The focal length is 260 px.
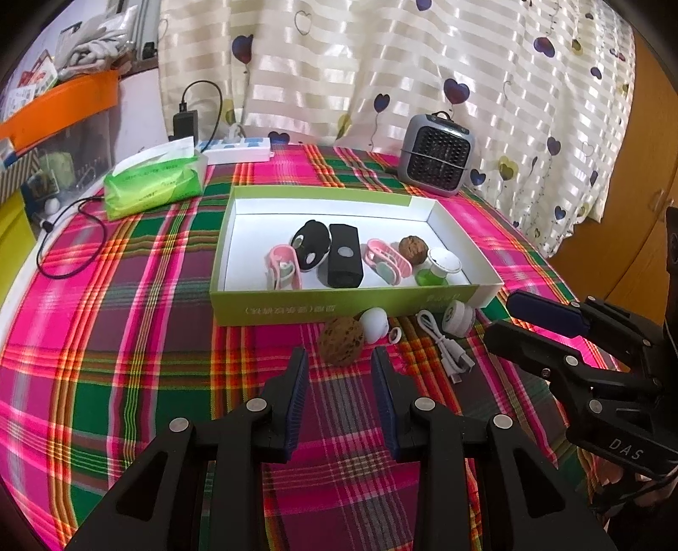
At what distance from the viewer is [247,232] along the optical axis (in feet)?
0.796

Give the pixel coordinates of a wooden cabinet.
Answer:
[636,212]

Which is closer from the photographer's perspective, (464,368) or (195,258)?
(464,368)

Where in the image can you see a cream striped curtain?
[382,64]

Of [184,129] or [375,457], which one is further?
[184,129]

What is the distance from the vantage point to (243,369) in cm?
15.1

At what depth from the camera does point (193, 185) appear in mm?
259

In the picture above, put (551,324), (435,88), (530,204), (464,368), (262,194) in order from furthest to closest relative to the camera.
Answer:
(530,204)
(435,88)
(262,194)
(464,368)
(551,324)

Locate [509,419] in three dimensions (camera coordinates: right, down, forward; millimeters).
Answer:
(54, 42, 62)

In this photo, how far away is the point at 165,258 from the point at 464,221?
0.398 metres

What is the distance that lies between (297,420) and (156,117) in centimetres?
59.3

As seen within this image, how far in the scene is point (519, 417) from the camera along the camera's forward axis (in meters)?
0.152

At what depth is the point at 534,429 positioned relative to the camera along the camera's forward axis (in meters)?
0.143

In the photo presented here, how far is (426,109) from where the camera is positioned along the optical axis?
0.465 meters

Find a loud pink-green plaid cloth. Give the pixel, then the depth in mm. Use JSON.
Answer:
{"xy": [127, 331], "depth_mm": 146}

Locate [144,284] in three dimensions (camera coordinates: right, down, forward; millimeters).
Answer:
(-166, -3, 178)

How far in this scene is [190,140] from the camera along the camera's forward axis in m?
0.254

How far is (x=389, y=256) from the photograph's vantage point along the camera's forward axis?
0.777 feet

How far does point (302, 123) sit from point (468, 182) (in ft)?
1.456

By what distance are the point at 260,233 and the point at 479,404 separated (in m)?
0.244
